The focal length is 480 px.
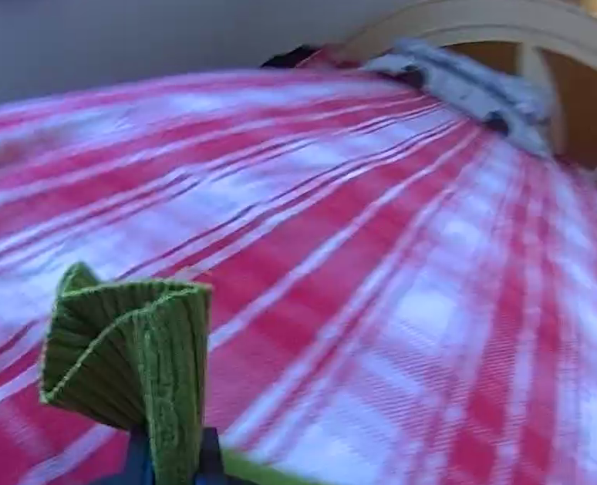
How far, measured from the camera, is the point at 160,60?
1.45 m

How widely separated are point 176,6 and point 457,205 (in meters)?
1.28

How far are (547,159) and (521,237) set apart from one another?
86.0cm

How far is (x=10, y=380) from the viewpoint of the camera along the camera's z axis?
15.5 centimetres

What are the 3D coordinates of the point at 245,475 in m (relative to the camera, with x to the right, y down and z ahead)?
(-0.017, 0.085, 0.160)

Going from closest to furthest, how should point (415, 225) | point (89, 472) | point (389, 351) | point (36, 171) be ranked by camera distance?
point (89, 472) → point (389, 351) → point (36, 171) → point (415, 225)

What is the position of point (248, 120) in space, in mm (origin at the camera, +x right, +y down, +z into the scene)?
(-51, -137, 521)

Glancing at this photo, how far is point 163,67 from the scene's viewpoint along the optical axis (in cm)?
149.1

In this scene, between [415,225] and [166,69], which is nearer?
[415,225]

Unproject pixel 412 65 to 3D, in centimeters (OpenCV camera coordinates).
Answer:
(34.6, -50.7, 127.1)

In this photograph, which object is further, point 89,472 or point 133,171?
point 133,171

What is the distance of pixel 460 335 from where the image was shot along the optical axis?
0.971ft

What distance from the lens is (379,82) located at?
1176 mm

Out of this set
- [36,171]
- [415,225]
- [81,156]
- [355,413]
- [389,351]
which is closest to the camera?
[355,413]

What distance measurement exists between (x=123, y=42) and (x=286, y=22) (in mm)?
701

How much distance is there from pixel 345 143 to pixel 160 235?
0.34 meters

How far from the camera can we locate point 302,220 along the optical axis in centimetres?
35.3

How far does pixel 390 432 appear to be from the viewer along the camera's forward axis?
0.683ft

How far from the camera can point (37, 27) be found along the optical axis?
3.265ft

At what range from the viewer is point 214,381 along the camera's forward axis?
197mm

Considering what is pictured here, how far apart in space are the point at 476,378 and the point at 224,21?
1.71 meters

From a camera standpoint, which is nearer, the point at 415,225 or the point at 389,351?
the point at 389,351

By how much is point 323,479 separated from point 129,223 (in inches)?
7.47
